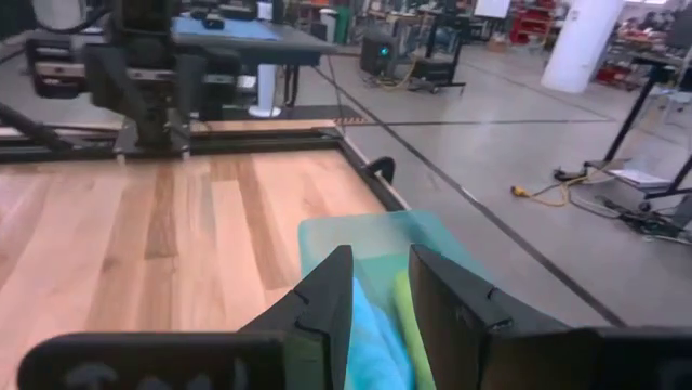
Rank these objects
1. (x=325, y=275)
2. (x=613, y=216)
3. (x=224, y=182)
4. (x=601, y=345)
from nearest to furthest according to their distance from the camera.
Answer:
(x=601, y=345), (x=325, y=275), (x=224, y=182), (x=613, y=216)

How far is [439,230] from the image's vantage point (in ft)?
1.529

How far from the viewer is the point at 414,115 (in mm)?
3933

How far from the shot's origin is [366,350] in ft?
1.014

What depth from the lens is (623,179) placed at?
2.838m

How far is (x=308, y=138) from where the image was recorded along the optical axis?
2.579ft

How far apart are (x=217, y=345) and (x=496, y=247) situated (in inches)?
88.02

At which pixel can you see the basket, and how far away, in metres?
(357, 232), 0.498 metres

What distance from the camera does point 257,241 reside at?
0.493m

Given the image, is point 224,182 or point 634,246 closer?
point 224,182

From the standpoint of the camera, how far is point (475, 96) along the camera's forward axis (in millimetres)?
4968

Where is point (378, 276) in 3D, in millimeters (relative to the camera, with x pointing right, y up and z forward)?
(40, -104, 461)

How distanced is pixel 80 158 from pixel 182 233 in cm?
29.8

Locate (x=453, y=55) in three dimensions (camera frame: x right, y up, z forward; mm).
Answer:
(1567, 2105, 5197)

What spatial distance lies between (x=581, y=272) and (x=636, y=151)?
97.52 inches

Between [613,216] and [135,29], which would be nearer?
[135,29]

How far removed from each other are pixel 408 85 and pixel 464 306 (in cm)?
519.5

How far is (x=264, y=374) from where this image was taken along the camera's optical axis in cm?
3.5
